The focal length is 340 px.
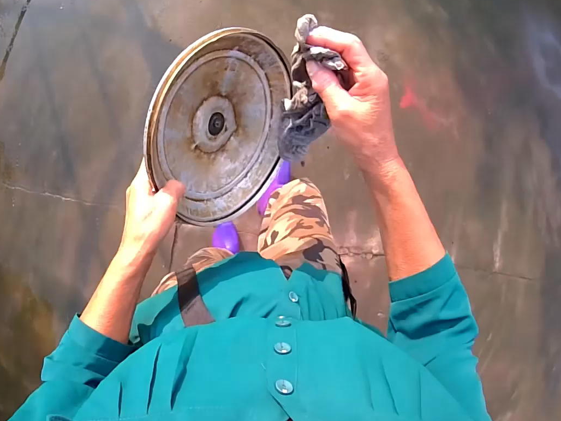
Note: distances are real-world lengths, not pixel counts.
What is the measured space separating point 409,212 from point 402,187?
0.025 m

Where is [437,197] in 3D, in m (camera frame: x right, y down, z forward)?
(0.698, -0.055, 1.360)

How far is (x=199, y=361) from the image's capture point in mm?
227

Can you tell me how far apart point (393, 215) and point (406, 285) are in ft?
0.248

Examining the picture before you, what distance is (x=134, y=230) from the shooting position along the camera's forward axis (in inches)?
12.56

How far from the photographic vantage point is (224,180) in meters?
0.481

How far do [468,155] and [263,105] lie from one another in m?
1.213

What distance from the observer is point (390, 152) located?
0.926 ft

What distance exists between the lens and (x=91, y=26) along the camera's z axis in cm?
104.7

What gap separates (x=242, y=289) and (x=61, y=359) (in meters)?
0.221

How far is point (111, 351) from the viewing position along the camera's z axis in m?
0.304

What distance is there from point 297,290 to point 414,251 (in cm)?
14.4

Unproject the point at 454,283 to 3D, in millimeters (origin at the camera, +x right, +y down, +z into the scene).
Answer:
(175, 68, 294)

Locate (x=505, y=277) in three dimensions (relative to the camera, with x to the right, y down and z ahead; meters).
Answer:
(1.184, 0.324, 1.423)

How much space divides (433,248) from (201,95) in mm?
311

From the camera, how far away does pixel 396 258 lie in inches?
12.51

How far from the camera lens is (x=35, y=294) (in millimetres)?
1099

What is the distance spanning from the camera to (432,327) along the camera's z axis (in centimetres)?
29.9
